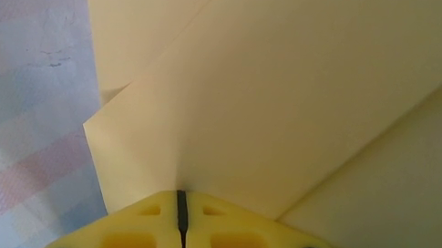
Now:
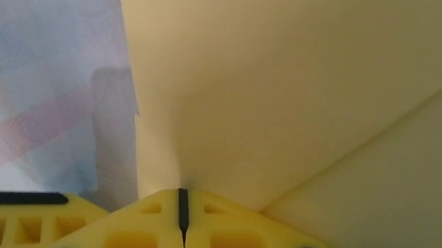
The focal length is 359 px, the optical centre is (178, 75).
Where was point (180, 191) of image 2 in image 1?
on the gripper
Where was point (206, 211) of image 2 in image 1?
on the gripper
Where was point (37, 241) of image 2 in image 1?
out of view
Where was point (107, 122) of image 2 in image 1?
[95, 206]
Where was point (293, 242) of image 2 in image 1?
on the gripper
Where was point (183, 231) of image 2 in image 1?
on the gripper
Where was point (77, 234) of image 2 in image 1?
on the gripper
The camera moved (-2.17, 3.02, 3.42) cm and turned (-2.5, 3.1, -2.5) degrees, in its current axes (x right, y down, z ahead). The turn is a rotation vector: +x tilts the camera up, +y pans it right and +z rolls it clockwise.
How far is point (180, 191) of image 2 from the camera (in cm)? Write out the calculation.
Same point in image 1: it moves with the camera, so can't triangulate
Estimated depth ~ 8.9 cm
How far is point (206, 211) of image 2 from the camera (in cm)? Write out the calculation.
Same point in image 1: it moves with the camera, so can't triangulate
Estimated depth ~ 7.8 cm
